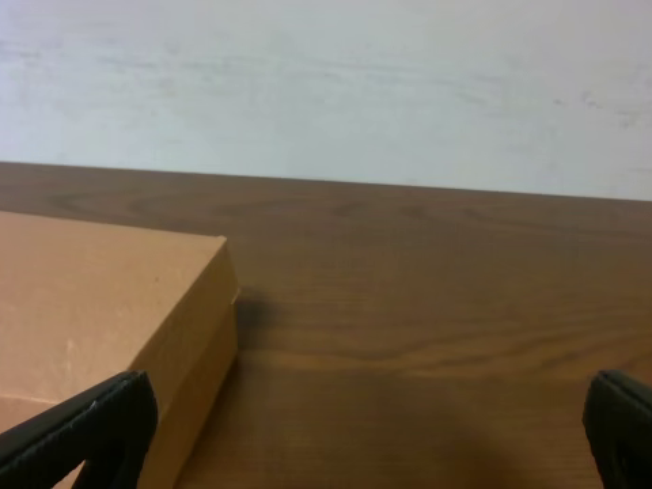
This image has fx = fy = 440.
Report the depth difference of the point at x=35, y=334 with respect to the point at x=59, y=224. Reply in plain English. About -8.4 cm.
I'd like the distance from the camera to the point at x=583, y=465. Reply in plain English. Roughly 25.6 cm.
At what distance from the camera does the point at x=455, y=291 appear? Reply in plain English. Estimated at 40.6 cm.
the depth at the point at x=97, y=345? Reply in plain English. 20.0 cm or so.
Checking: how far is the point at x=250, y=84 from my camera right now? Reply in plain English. I'd estimate 56.4 cm.
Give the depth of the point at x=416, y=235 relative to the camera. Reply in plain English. It's about 49.4 cm away.
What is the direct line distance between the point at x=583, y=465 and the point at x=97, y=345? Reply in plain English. 27.8 cm or so.
